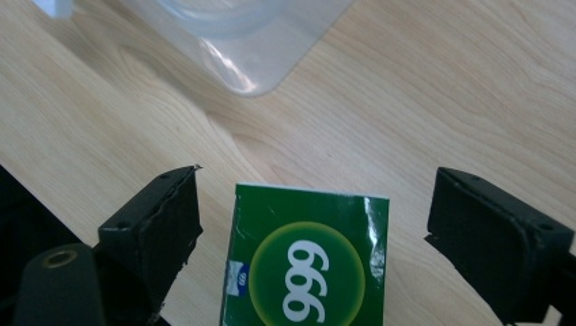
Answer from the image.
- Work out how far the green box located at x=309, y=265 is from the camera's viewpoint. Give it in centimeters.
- Maybe 13.5 cm.
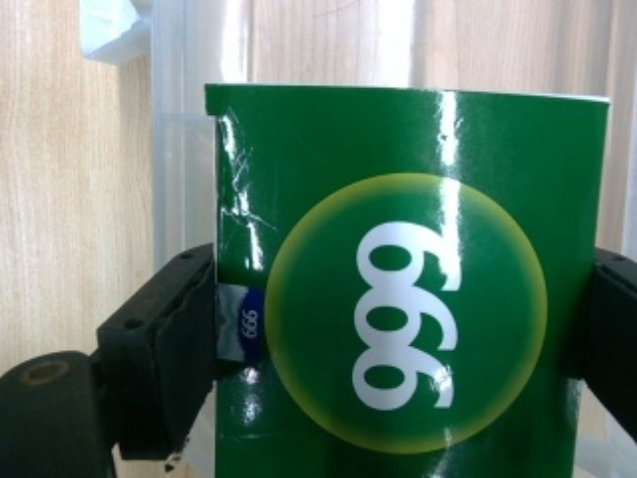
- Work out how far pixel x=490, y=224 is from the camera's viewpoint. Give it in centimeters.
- Maybe 7.7 cm.
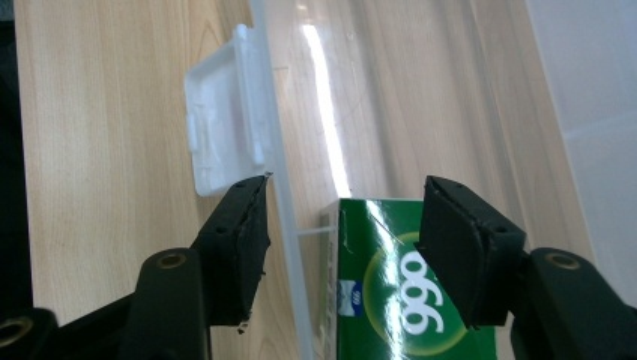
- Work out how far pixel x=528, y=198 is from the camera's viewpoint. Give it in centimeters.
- Maybe 25.0 cm.
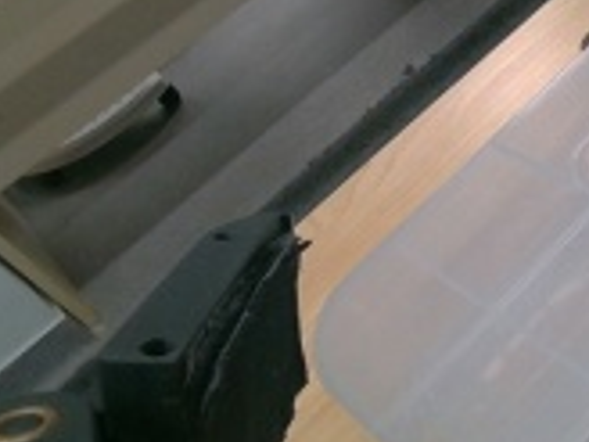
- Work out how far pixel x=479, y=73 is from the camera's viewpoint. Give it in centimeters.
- Maybe 57.0 cm.
